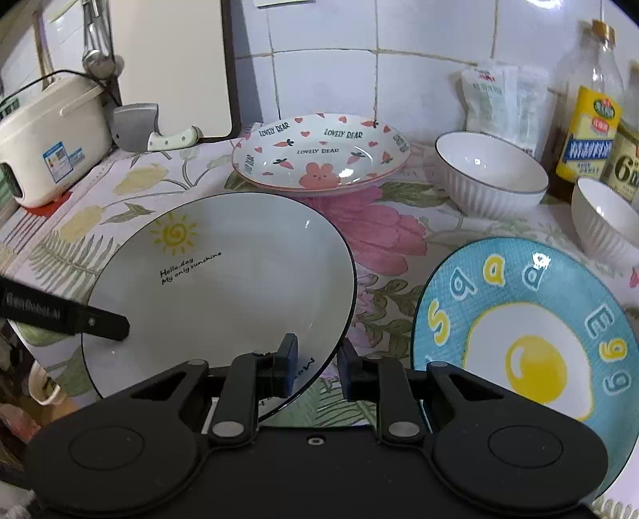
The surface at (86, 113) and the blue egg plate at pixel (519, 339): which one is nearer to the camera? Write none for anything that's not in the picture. blue egg plate at pixel (519, 339)
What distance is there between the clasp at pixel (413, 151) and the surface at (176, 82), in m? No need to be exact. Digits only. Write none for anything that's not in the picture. none
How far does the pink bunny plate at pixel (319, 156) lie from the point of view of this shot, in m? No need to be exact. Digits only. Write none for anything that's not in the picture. 0.34
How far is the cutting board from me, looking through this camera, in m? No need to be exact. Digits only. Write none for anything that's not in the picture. 0.34
